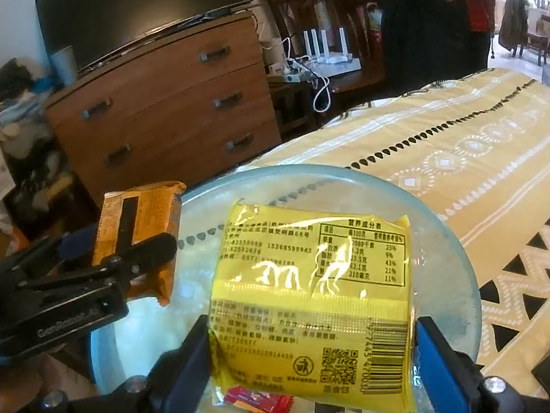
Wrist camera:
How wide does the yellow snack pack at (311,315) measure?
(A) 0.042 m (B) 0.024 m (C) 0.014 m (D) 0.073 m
(D)
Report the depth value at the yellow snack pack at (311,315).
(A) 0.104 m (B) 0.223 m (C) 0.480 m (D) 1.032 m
(A)
